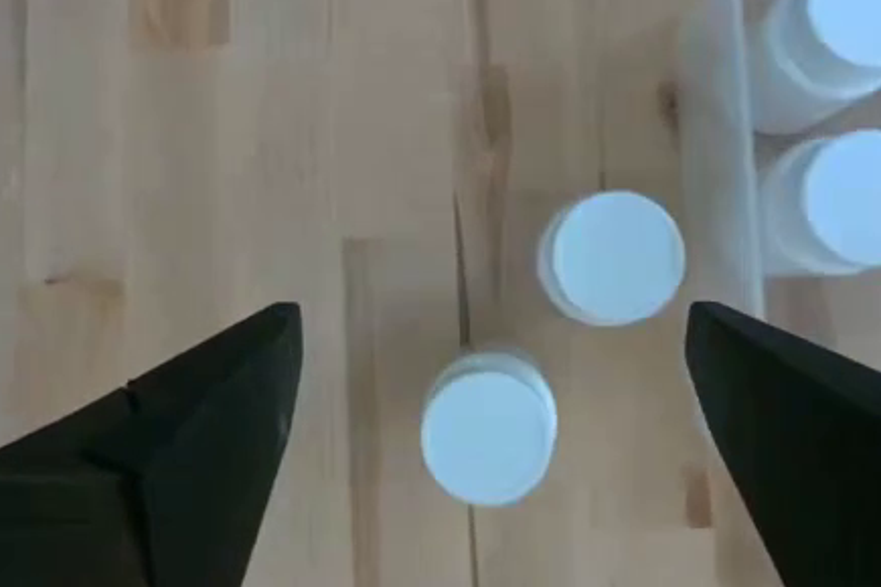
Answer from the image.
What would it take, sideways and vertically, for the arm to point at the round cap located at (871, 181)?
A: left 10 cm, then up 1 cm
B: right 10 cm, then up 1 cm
B
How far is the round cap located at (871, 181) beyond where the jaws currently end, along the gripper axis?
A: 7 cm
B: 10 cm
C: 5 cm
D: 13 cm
A
